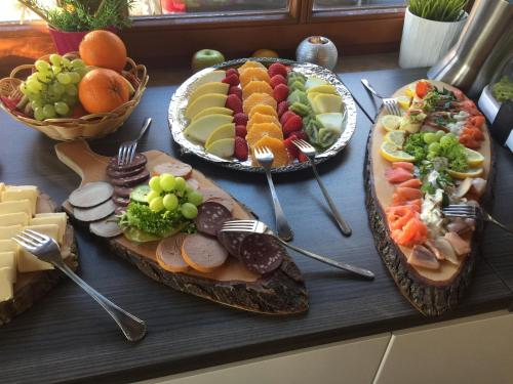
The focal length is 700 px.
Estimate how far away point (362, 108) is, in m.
1.197
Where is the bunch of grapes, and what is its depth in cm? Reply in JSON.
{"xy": [53, 86], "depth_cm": 100.8}
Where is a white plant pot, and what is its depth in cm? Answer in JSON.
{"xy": [427, 40], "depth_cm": 132.1}
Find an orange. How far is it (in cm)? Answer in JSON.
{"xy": [103, 90], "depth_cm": 101.4}
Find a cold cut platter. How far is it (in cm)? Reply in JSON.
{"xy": [181, 230], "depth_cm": 90.9}
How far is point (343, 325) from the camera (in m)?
0.853
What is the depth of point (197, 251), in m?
0.878
